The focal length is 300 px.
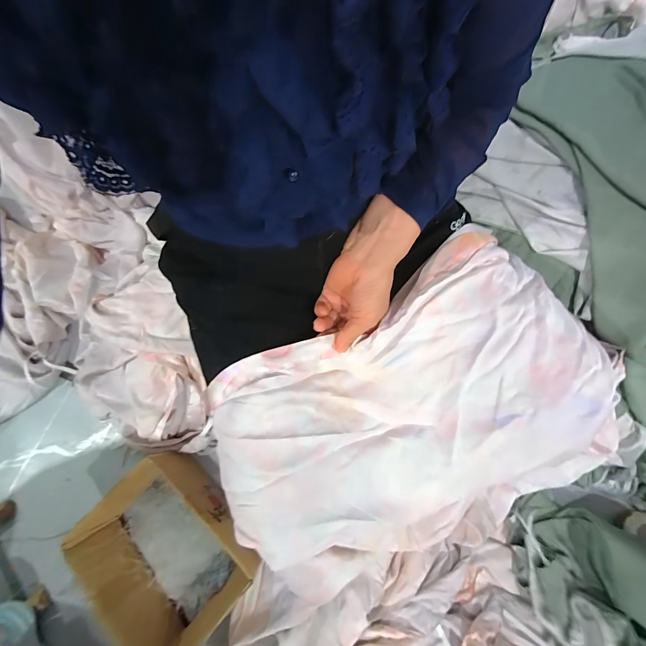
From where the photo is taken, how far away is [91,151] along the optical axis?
0.18m

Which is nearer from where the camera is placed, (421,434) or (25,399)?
(421,434)

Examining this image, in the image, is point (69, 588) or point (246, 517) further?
point (69, 588)

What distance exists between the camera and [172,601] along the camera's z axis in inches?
23.92

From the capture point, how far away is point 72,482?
73.1 centimetres

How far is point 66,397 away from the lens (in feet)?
2.56

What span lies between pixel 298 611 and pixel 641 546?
71.4 cm

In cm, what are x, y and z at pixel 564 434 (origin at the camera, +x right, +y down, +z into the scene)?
(26.6, 12.3, 33.0)

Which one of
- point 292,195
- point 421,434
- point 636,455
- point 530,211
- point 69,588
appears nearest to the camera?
point 292,195

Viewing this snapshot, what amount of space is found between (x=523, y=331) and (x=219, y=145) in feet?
1.14

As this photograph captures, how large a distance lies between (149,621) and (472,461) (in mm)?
666

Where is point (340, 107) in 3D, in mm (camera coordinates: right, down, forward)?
(11, -134, 186)

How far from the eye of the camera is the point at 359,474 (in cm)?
35.1

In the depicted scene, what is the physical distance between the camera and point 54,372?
77.7 centimetres

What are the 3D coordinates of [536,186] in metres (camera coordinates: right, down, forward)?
(0.380, -0.242, 0.532)

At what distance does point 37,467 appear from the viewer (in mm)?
747

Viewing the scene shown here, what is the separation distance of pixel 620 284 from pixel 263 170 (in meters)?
0.63

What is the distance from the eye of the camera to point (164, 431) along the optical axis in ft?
2.14

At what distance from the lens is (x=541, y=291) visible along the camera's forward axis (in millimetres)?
355

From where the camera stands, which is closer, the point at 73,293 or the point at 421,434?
the point at 421,434

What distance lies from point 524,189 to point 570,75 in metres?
0.21

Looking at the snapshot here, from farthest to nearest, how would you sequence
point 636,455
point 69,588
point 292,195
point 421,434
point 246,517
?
point 69,588 → point 636,455 → point 421,434 → point 246,517 → point 292,195

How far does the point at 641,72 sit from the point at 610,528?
2.806 ft
